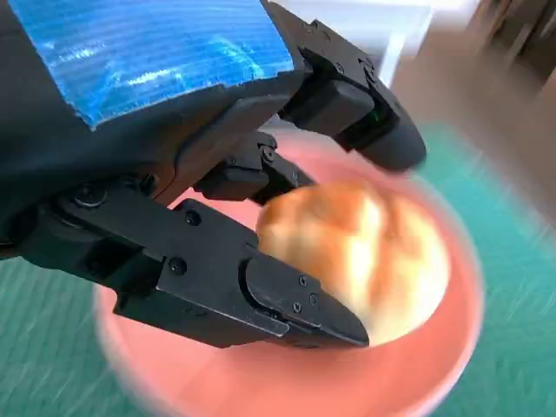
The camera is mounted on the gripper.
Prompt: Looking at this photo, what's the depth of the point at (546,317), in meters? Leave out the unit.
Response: 0.270

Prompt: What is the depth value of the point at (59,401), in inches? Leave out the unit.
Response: 8.1

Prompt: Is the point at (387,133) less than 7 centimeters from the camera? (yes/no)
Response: No.

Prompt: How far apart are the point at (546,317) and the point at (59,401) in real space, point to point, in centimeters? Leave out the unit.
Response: 35.5

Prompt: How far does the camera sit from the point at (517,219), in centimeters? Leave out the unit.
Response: 35.4

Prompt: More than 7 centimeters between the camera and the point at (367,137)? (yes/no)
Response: Yes.

